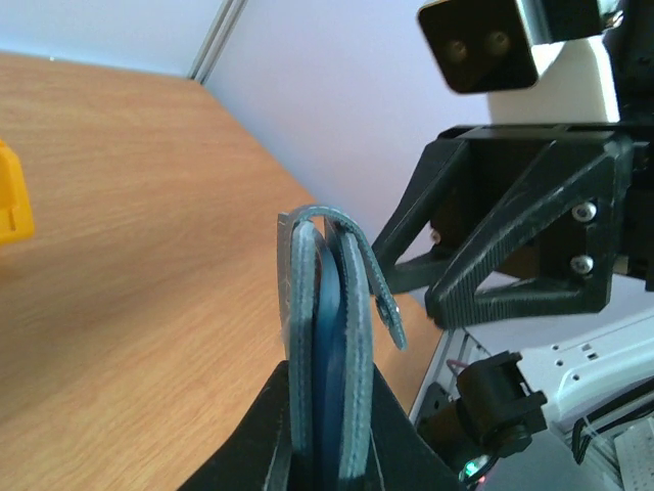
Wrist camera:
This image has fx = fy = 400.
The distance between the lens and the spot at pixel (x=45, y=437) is 270 millimetres.
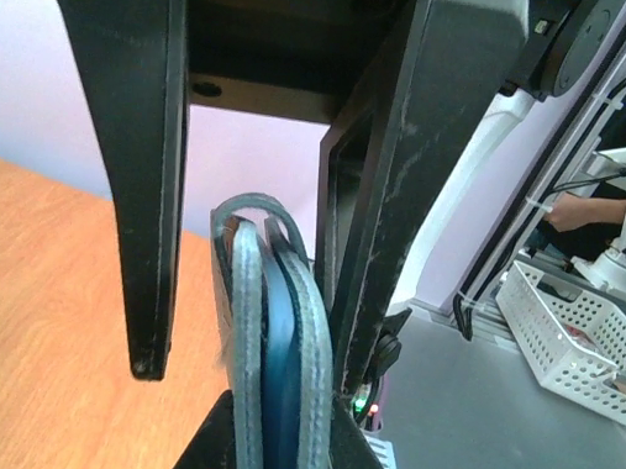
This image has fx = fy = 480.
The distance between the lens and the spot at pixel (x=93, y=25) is 71 millimetres.
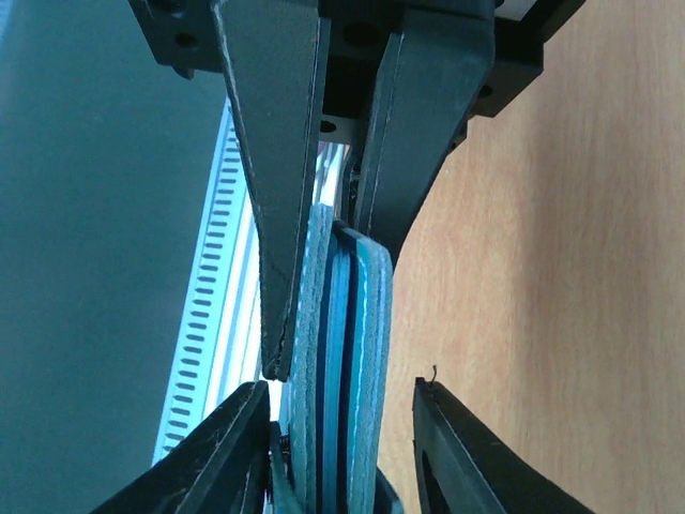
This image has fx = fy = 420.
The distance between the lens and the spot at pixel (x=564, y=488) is 305 millimetres.
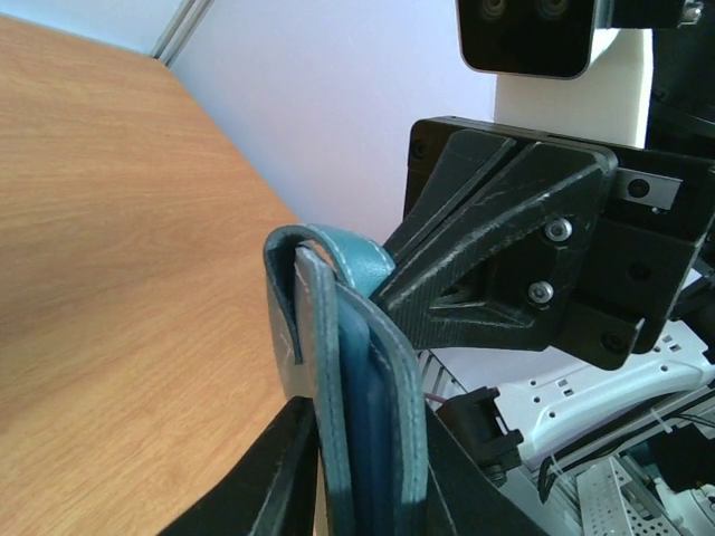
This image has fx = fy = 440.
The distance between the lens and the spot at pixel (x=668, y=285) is 130 millimetres.
